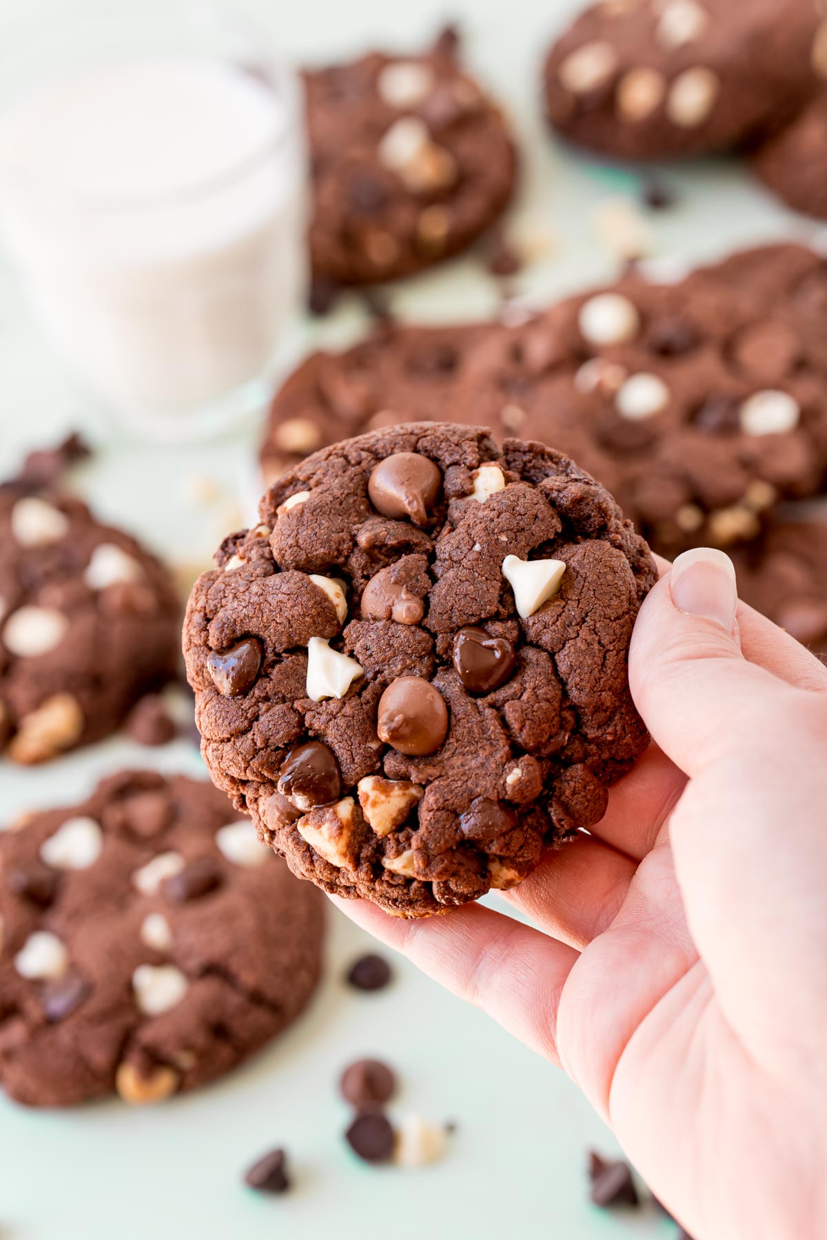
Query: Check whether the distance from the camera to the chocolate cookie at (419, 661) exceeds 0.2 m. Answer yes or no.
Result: Yes
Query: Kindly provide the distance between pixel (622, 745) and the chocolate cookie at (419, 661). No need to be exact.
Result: About 0.04 m
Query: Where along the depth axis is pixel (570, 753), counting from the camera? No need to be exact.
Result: About 0.34 m
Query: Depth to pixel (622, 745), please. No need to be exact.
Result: About 0.34 m
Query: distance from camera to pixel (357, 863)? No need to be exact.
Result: About 0.33 m
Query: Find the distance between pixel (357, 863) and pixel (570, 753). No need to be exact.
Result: About 0.05 m
